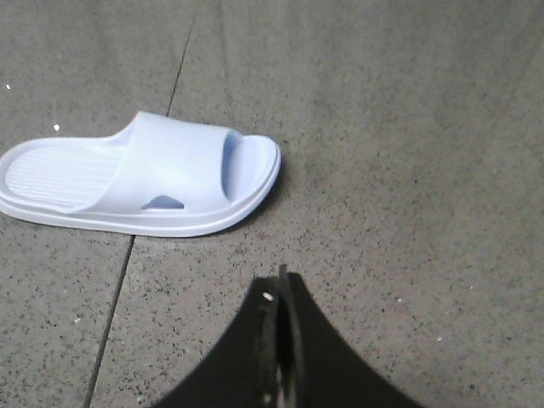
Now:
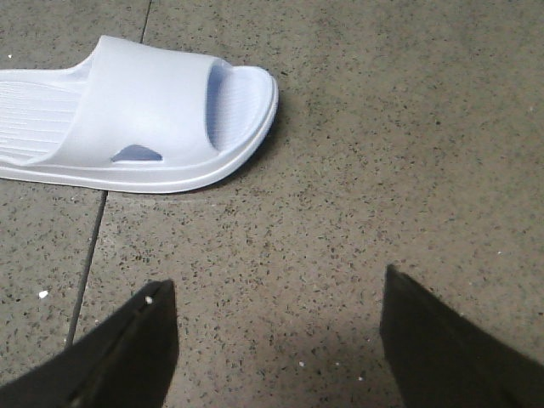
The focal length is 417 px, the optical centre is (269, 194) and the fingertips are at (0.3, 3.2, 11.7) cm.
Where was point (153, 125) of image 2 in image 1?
[178, 181]
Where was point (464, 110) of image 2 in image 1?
[438, 171]
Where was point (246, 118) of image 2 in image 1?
[254, 176]
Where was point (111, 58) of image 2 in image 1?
[147, 128]
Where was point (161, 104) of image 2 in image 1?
[185, 164]
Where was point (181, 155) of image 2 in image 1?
[200, 205]
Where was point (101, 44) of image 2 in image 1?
[139, 118]
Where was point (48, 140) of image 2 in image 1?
[89, 193]
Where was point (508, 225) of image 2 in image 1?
[478, 264]
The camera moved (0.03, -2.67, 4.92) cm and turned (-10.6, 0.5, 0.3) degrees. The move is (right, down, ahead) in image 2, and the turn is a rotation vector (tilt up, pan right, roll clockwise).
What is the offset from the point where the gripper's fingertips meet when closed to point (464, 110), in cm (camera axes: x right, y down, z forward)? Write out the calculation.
In image 1: (438, 171)
Lens distortion: small
Corrected for the turn = (438, 171) rotated by (10.6, -0.5, -0.3) degrees = (438, 91)
Disparity in x = 438 − 464 = -26 px
Pixels from centre = 438 − 269 = 169 px
Depth = (focal length × move right − pixels from centre × move ahead) / disparity = (417 × 0.03 − 169 × 4.92) / (-26) = (12.51 − 831.48) / (-26) = -818.97 / (-26) = 31.5 cm
Right of the camera = (x − centre x) × depth / focal length = (464 − 269) × 31.5 / 417 = 14.7 cm
Down from the camera = (y − centre y) × depth / focal length = (110 − 194) × 31.5 / 417 = -6.3 cm
From the fingertips = (right, down, depth) − fingertips = (14.7, -6.3, 31.5) − (0.3, 3.2, 11.7) = (14.4, -9.5, 19.8) cm
Is that point where the fingertips would close? no
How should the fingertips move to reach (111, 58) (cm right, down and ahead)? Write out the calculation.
In image 1: (147, 128)
Lens distortion: small
Corrected for the turn = (147, 128) rotated by (10.6, -0.5, -0.3) degrees = (136, 46)
Disparity in x = 136 − 111 = 25 px
Pixels from centre = 136 − 269 = -133 px
Depth = (focal length × move right − pixels from centre × move ahead) / disparity = (417 × 0.03 − (-133) × 4.92) / 25 = (12.51 − (-654.36)) / 25 = 666.87 / 25 = 26.7 cm
Right of the camera ≈ -9.9 cm
Down from the camera ≈ -8.6 cm
From the fingertips = (right, down, depth) − fingertips = (-9.9, -8.6, 26.7) − (0.3, 3.2, 11.7) = (-10.2, -11.8, 15.0) cm
Is that point where the fingertips would close? no
